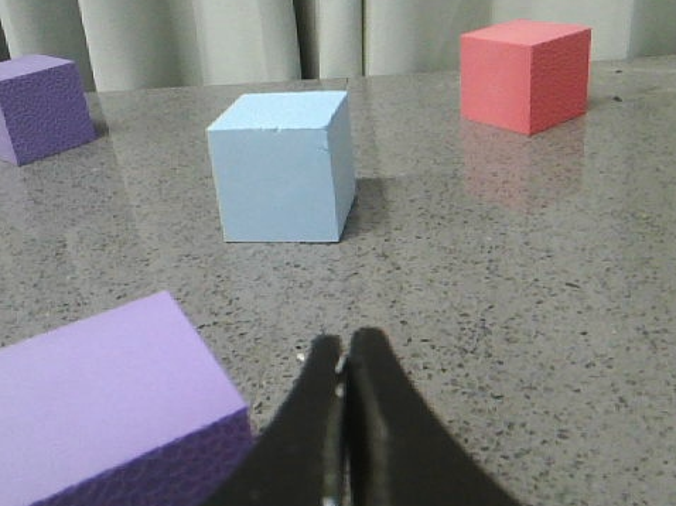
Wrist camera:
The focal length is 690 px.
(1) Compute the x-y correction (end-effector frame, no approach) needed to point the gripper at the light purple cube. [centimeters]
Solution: The in-plane displacement between the gripper axis and the light purple cube amounts to 6.1 cm to the left and 2.9 cm down.
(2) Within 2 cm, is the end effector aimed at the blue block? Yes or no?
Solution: no
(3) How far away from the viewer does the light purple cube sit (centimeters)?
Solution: The camera sees the light purple cube at a depth of 15.5 cm.
